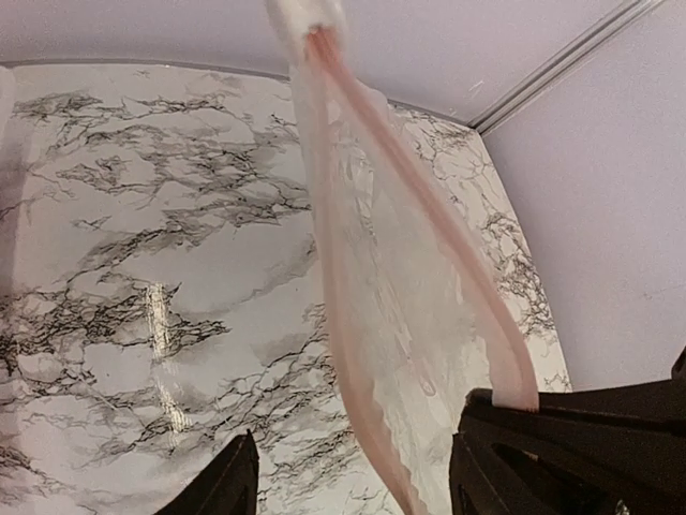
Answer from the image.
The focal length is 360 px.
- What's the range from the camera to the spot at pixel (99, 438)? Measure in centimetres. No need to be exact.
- 21 cm.
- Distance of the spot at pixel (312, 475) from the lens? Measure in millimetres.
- 282 mm.
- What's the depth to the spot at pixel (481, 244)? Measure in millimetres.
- 541 mm.
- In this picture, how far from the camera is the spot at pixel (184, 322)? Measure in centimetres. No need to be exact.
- 28 cm.
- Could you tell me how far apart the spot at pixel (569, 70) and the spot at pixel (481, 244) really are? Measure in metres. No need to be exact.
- 0.40 m.
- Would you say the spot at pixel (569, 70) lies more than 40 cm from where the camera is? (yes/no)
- Yes.
